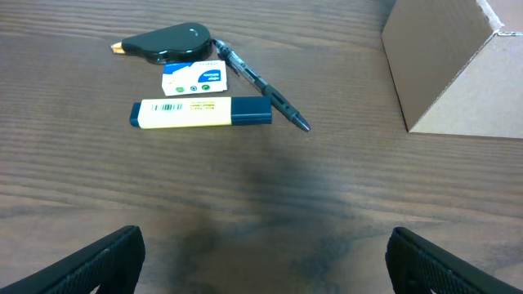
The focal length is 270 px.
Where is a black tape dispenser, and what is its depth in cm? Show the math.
Location: (178, 43)
Endpoints: (111, 48), (210, 40)
Size in the image = √((210 − 111)² + (48 − 40)²) = 99 px
True size ≈ 10.0 cm
Distance = focal length × true size ÷ size in the image = 270 × 10.0 ÷ 99 = 27.3 cm
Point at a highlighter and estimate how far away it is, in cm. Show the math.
Location: (181, 113)
Endpoints: (130, 114), (270, 109)
Size in the image = √((270 − 130)² + (114 − 109)²) = 140 px
True size ≈ 11.4 cm
Distance = focal length × true size ÷ size in the image = 270 × 11.4 ÷ 140 = 22.0 cm
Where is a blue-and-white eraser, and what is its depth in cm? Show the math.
Location: (191, 77)
Endpoints: (163, 80), (226, 74)
Size in the image = √((226 − 163)² + (80 − 74)²) = 63 px
True size ≈ 5.5 cm
Distance = focal length × true size ÷ size in the image = 270 × 5.5 ÷ 63 = 23.6 cm
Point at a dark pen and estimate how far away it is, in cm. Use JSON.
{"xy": [227, 55], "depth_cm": 26.0}
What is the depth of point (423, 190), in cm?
20.2
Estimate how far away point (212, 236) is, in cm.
18.0
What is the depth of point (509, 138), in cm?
22.9
